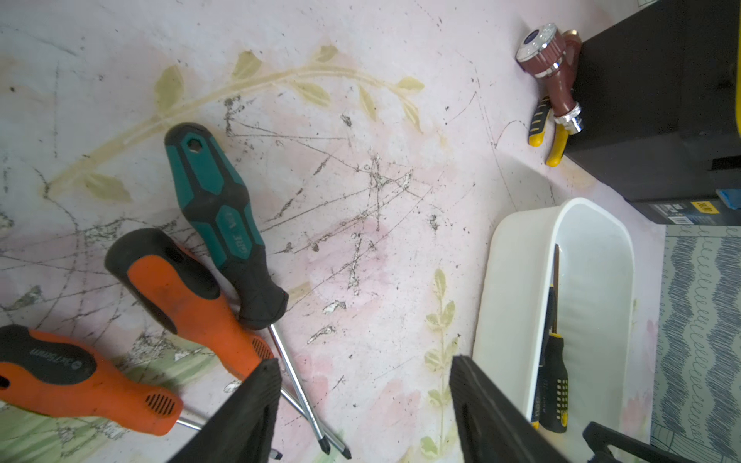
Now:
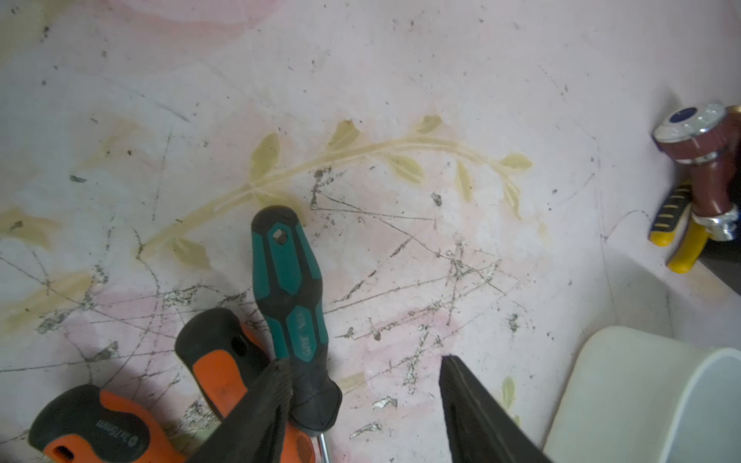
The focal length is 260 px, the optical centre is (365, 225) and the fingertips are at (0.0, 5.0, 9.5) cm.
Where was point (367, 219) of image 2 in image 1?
[284, 142]
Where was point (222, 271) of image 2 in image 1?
[145, 203]
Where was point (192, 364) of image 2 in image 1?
[125, 271]
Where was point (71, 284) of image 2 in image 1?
out of view
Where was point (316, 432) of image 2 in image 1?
[266, 323]
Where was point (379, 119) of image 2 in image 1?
[278, 49]
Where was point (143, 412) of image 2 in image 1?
[84, 345]
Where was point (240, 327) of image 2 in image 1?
[174, 243]
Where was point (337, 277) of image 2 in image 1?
[266, 197]
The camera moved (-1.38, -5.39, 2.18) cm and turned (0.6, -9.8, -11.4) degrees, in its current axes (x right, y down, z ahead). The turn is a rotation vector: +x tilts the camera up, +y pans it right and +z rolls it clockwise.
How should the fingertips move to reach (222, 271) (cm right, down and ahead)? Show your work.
Match in image 1: (145, 203)
Lens distortion: small
Without the rotation = (145, 203) rotated by (-0.6, 9.8, 11.4) degrees = (219, 174)
Disparity in y = 174 − 271 = -97 px
Pixels from centre = 174 − 225 = -51 px
Depth = (focal length × move down − pixels from centre × move ahead) ÷ disparity = (260 × (-5.39) − (-51) × 2.18) ÷ (-97) = (-1401.4 − (-111.18)) ÷ (-97) = -1290.22 ÷ (-97) = 13.3 cm
Right of the camera ≈ -7.3 cm
Down from the camera ≈ 2.2 cm
From the fingertips = (right, down, depth) − fingertips = (-7.3, 2.2, 13.3) − (0.0, 5.0, 9.5) = (-7.3, -2.8, 3.8) cm
Between the fingers? no
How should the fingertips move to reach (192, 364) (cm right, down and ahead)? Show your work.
Match in image 1: (125, 271)
Lens distortion: small
Without the rotation = (125, 271) rotated by (-0.6, 9.8, 11.4) degrees = (193, 230)
Disparity in y = 230 − 364 = -134 px
Pixels from centre = 230 − 225 = 5 px
Depth = (focal length × move down − pixels from centre × move ahead) ÷ disparity = (260 × (-5.39) − 5 × 2.18) ÷ (-134) = (-1401.4 − 10.9) ÷ (-134) = -1412.3 ÷ (-134) = 10.5 cm
Right of the camera ≈ -7.0 cm
Down from the camera ≈ 5.3 cm
From the fingertips = (right, down, depth) − fingertips = (-7.0, 5.3, 10.5) − (0.0, 5.0, 9.5) = (-7.0, 0.3, 1.0) cm
Between the fingers? no
